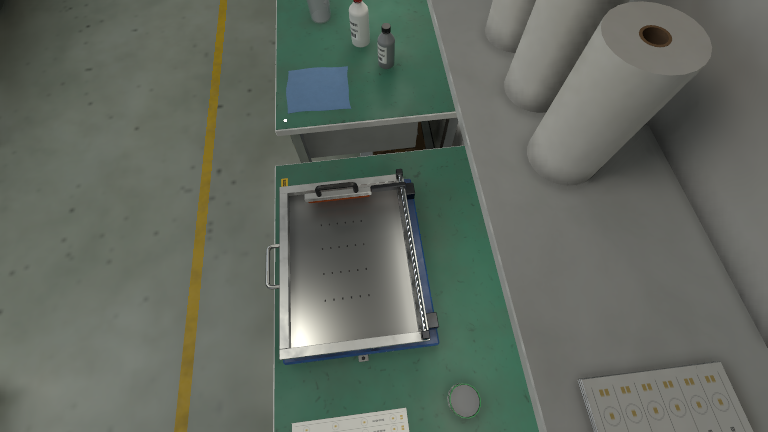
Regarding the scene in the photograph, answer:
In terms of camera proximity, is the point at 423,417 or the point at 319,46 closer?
the point at 423,417

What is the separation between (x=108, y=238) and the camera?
6.634 ft

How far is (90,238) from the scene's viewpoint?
2.023 m

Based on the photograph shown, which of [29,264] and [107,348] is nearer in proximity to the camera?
[107,348]

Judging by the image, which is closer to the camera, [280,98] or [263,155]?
[280,98]

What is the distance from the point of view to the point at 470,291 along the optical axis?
1.057m

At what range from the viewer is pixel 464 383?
0.955 m

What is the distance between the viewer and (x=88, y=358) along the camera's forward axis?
175.8cm

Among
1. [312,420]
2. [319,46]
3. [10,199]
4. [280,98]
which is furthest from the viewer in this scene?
[10,199]

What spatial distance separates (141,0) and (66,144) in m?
1.414

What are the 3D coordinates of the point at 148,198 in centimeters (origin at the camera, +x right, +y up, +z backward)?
(-141.2, 10.5, -212.6)

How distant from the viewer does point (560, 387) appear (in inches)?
15.47

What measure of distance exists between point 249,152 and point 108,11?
74.97 inches

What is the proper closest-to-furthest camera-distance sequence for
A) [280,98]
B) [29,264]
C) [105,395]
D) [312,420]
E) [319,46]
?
[312,420] → [280,98] → [319,46] → [105,395] → [29,264]

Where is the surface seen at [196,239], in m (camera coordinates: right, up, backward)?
(-1.065, -0.133, -2.013)

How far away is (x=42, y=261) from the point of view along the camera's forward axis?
1969mm

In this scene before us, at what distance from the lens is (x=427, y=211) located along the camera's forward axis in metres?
1.167

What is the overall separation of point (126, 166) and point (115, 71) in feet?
2.846

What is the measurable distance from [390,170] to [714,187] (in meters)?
0.887

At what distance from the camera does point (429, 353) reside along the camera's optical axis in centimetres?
98.7

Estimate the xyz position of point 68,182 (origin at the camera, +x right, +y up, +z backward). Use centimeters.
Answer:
(-193.7, 20.6, -217.8)

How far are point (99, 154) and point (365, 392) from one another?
2.362 m

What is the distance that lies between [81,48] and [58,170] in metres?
1.093
